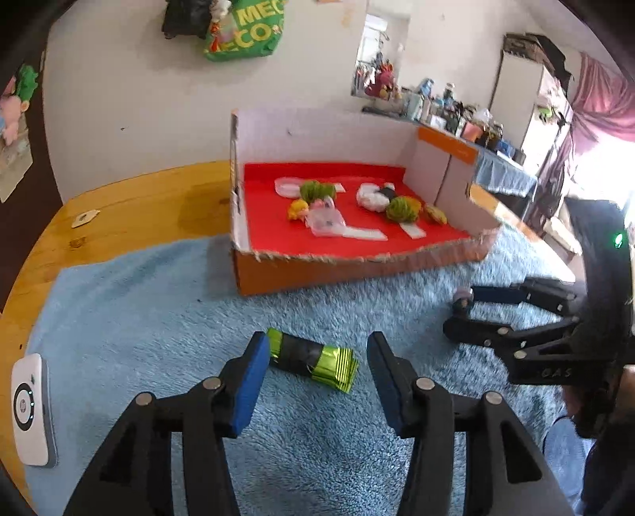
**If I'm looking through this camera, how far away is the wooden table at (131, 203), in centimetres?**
Depth: 27.0 centimetres.

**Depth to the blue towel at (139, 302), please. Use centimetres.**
Somewhere near 15.6 centimetres.

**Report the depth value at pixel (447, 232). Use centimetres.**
Depth: 26.9 centimetres.

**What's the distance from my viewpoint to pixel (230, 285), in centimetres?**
That's 18.3 centimetres.

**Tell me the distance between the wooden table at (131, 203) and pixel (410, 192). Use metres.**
It comes to 0.430 metres.

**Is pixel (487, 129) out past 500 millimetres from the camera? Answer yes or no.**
Yes.

